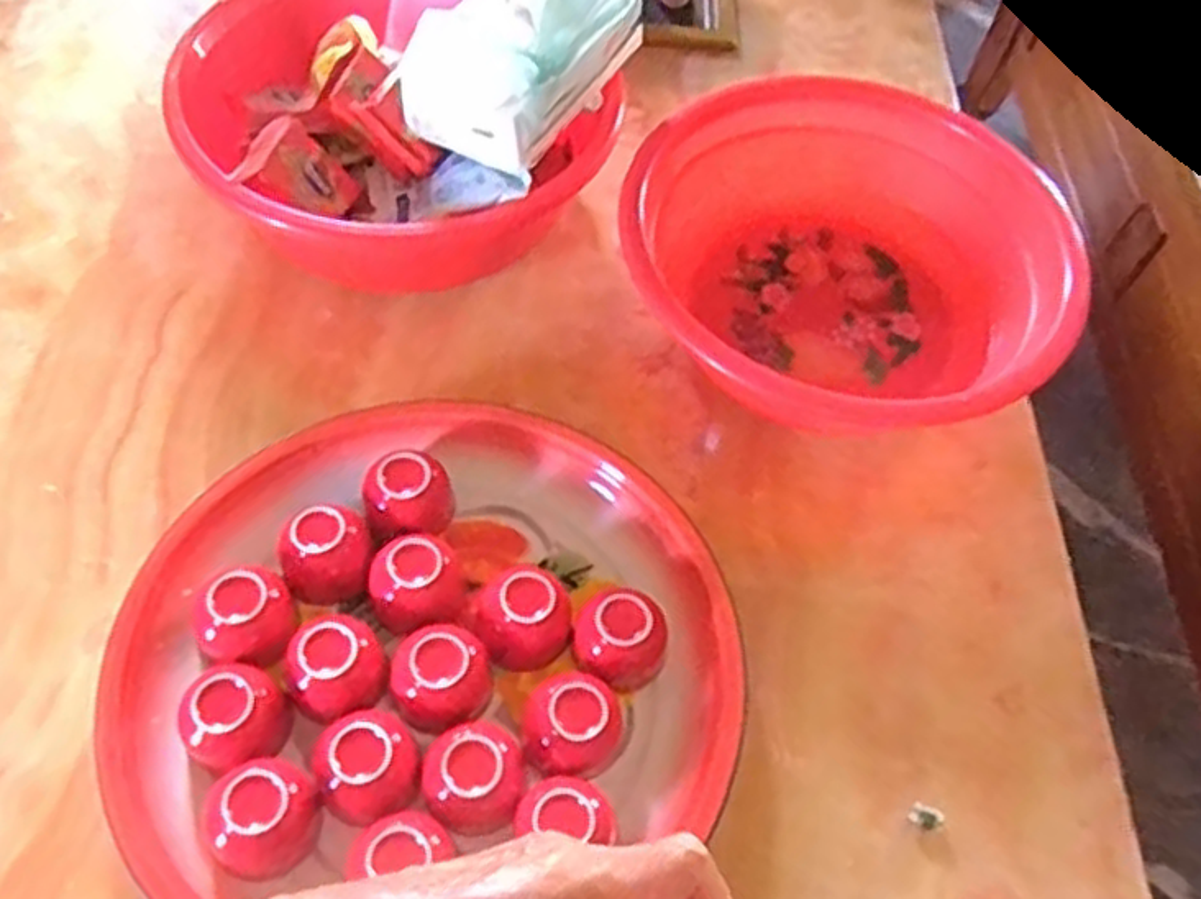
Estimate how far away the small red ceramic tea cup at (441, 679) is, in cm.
53.6
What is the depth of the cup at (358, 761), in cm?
51.0
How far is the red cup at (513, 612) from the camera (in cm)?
56.6
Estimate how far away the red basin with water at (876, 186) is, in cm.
70.0
